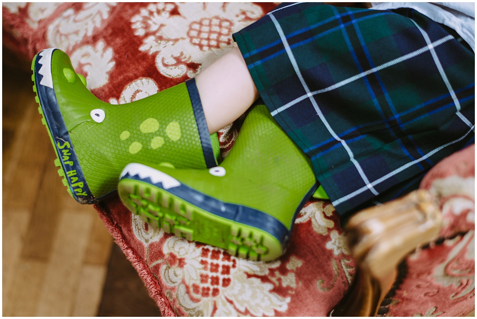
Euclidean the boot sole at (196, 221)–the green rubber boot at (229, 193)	4.1 centimetres
